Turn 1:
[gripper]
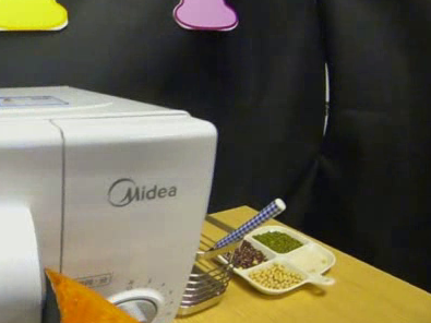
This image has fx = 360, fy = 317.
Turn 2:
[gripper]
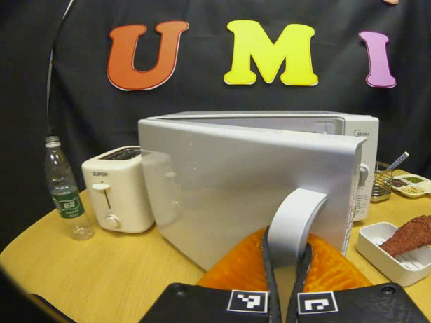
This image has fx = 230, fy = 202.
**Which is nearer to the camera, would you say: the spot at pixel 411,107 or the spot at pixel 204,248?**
The spot at pixel 204,248

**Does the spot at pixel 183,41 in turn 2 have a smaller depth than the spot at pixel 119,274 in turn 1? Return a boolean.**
False

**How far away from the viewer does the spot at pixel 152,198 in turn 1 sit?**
Approximately 0.141 m

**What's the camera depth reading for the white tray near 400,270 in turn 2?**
Approximately 0.182 m

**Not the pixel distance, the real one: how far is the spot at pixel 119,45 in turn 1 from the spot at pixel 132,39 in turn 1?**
Approximately 0.029 m

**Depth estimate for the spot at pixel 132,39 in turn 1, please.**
Approximately 0.570 m

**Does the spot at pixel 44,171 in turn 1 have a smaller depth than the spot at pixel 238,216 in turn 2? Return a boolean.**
True

